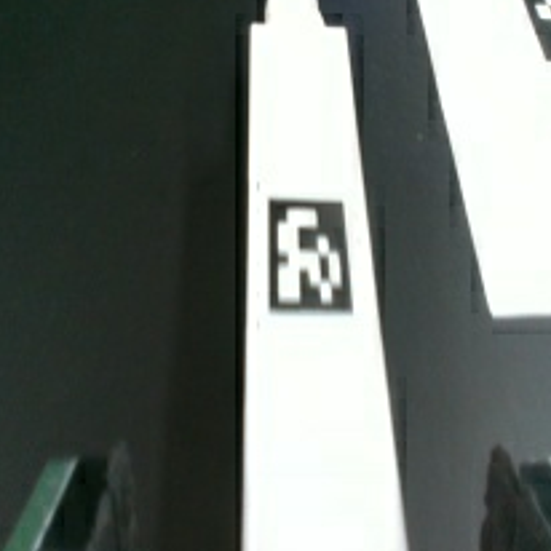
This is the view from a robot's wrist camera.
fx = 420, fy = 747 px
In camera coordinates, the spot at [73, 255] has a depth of 5 inches.
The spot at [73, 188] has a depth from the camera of 6 inches.
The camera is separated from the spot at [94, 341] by 5 inches.
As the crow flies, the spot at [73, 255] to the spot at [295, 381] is 3 inches.
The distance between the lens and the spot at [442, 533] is 4 inches.
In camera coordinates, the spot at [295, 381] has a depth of 4 inches.
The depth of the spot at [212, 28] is 7 inches.
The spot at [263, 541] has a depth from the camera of 3 inches.
